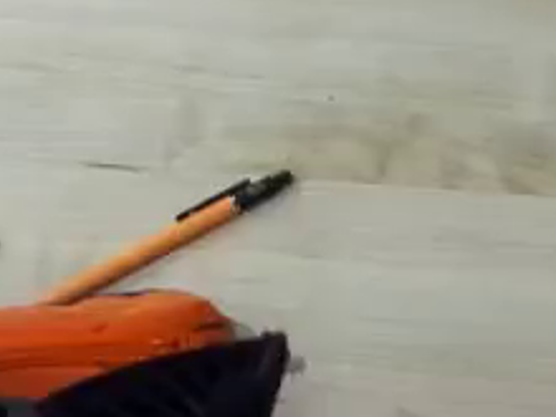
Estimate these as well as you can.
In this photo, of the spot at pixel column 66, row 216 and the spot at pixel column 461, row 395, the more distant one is the spot at pixel column 66, row 216.
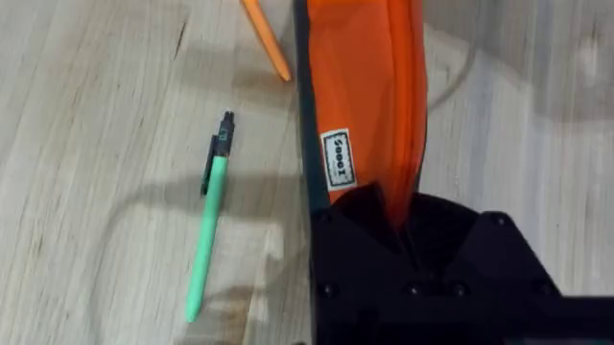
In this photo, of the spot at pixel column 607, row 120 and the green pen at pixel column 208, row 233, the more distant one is the spot at pixel column 607, row 120.
